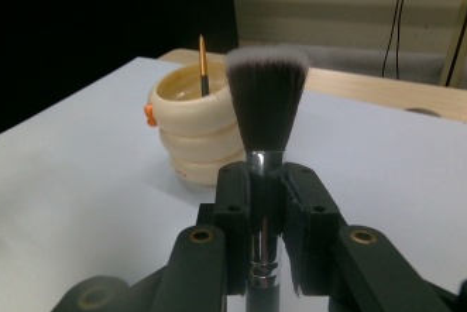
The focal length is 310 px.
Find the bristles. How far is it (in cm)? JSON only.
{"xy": [267, 99], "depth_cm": 8.2}
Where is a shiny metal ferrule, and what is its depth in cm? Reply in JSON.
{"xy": [265, 163], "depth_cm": 8.9}
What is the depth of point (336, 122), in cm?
36.0
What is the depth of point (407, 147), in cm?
30.7
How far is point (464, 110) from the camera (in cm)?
36.1
